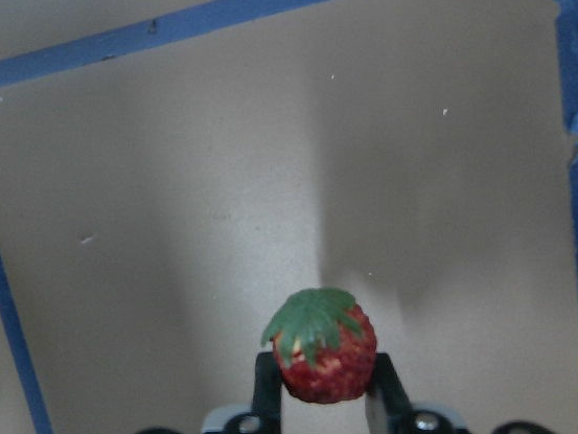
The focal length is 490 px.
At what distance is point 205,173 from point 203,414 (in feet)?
0.34

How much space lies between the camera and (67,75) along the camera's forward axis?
188mm

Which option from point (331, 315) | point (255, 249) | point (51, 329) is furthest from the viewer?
point (51, 329)

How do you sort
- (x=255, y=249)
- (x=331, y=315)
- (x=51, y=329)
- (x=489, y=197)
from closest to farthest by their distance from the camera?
(x=331, y=315)
(x=489, y=197)
(x=255, y=249)
(x=51, y=329)

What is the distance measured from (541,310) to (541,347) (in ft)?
0.05

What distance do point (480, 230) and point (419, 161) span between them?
0.03 meters

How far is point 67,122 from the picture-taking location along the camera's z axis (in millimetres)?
192

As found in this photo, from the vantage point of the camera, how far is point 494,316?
0.17 metres

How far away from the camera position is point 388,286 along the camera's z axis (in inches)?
7.06

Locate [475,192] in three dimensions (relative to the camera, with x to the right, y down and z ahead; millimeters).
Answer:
(64, -8, 166)

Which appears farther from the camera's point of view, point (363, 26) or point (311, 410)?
point (311, 410)

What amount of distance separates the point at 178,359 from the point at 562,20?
188 millimetres

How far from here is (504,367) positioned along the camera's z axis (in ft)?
0.58

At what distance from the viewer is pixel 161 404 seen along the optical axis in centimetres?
21.2

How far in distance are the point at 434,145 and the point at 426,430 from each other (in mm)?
93

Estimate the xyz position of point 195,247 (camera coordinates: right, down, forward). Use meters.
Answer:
(-0.037, 0.012, 0.192)

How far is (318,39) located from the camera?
16.5 centimetres

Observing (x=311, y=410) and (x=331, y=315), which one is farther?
(x=311, y=410)

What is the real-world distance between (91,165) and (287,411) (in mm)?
128

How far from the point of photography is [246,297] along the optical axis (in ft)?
0.63

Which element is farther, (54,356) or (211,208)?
(54,356)

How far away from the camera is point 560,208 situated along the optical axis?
161 millimetres

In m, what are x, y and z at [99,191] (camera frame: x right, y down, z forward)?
(-0.077, -0.010, 0.196)
